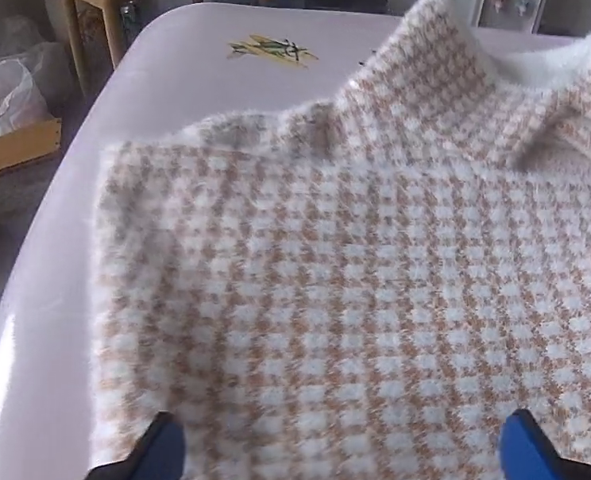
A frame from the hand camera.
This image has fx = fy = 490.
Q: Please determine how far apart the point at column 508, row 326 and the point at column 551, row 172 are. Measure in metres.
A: 0.126 m
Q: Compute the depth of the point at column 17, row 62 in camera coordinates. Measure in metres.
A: 1.018 m
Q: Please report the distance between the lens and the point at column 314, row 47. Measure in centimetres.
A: 37.6 cm
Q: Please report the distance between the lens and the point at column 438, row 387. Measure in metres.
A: 0.159 m
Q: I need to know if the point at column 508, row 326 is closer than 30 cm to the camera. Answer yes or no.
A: yes
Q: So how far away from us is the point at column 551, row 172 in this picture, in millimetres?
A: 254 mm
